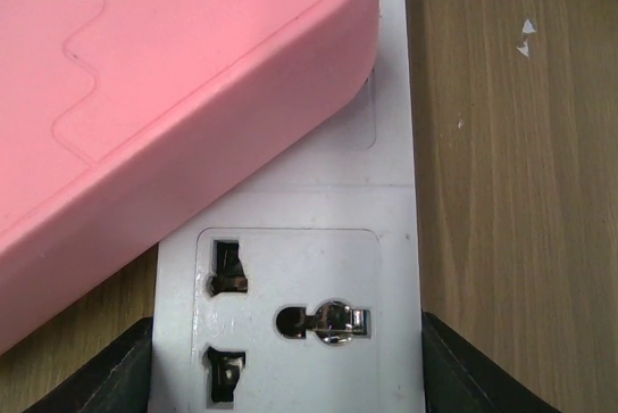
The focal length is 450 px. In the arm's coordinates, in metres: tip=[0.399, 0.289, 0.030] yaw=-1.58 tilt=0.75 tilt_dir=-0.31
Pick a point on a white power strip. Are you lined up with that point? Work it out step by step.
White power strip: at (252, 382)
Spot straight below the gripper: (285, 341)
Error right in the image ~ -0.010 m
Error up in the image ~ -0.006 m
Image right, in the arm's axes = (cos(yaw), sin(yaw)) = (cos(-1.58), sin(-1.58)) = (-0.009, -1.000)
Image up, in the arm's axes = (-sin(yaw), cos(yaw)) = (1.000, -0.009)
Move = error right * image right + error up * image up = -0.010 * (-0.009, -1.000) + (-0.006) * (1.000, -0.009) = (-0.006, 0.010) m
Target = tip + move = (0.399, 0.289) + (-0.006, 0.010) = (0.393, 0.299) m
Distance to move = sqrt((-0.006)**2 + 0.010**2) = 0.012 m
Lined up (within 0.02 m)? 0.012 < 0.02, so yes
